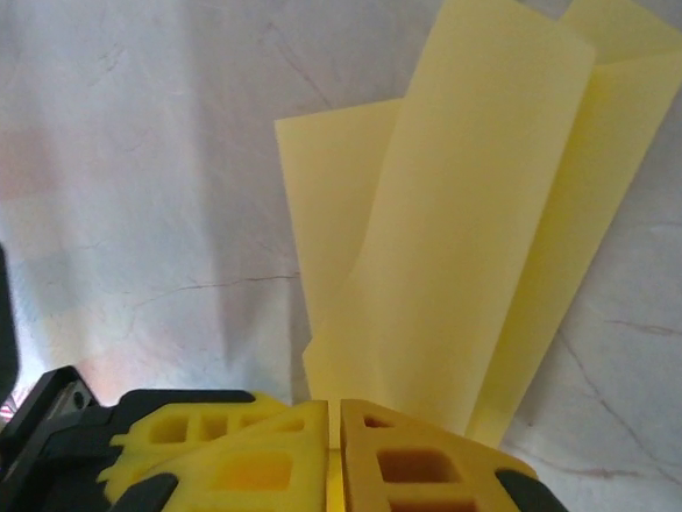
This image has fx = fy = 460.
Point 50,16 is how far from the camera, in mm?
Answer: 169 mm
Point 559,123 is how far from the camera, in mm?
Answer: 69 mm
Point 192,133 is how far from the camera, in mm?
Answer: 133 mm
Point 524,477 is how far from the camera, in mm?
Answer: 62 mm
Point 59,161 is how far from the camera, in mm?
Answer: 209 mm
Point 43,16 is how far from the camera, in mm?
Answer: 174 mm
